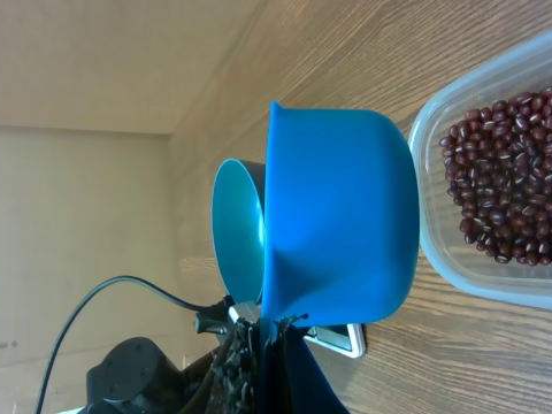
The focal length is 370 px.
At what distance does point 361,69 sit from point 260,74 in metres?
0.238

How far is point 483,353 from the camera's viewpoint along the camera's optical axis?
270mm

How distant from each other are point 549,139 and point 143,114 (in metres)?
0.814

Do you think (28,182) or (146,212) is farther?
(146,212)

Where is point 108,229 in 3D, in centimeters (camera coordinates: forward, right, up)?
(110.7, -49.8, -6.7)

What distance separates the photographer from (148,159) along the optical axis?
1.187 meters

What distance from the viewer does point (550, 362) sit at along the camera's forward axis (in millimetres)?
230

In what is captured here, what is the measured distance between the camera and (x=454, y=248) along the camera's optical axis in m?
0.234

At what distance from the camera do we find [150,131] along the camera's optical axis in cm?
96.2

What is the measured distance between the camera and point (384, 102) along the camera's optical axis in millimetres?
341

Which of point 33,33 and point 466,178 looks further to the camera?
point 33,33

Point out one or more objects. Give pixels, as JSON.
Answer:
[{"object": "clear tub", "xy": [462, 270]}, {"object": "scoop", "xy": [342, 219]}]

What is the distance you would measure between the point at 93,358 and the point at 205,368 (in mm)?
842

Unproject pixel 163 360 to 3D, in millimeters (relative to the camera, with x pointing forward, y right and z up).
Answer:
(329, -99, -136)

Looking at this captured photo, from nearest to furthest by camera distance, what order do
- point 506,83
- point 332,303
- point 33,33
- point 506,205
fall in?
1. point 332,303
2. point 506,83
3. point 506,205
4. point 33,33

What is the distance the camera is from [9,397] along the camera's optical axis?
949 millimetres

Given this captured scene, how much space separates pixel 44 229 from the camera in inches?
40.40

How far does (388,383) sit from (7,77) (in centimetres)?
70.5
